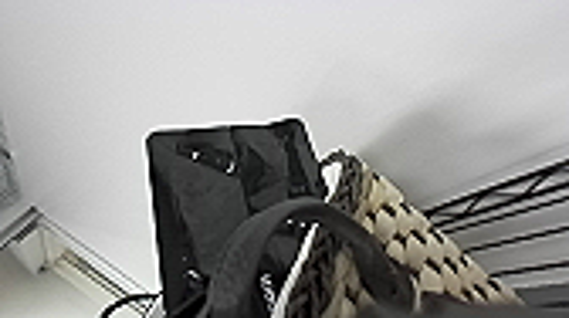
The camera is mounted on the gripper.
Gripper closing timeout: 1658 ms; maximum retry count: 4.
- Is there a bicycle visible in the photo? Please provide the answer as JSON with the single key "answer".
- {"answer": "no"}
- The pale wall located at 255,59 from the weave located at 408,238, distance, in cm? Tell me briefly.
- approx 25.8 cm
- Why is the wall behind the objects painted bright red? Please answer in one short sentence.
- The wall is not bright red; it is a pale white or grey.
- Between the weave located at 408,238 and the pale wall located at 255,59, which is nearer the lens? Answer in a sentence.
- The weave is closer.
- At what distance from the camera does the spot at pixel 72,82 appear, in cm? Tell me briefly.
- Roughly 55.5 cm.
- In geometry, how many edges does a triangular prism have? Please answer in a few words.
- Nine edges
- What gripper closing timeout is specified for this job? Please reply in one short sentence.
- The specified gripper closing timeout is 1658 ms.
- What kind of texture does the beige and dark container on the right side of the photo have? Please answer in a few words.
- A chunky woven texture
- Which is the closer of the two, the spot at pixel 282,133 or the spot at pixel 276,28? Answer in a sentence.
- Pretty sure it's the spot at pixel 282,133.
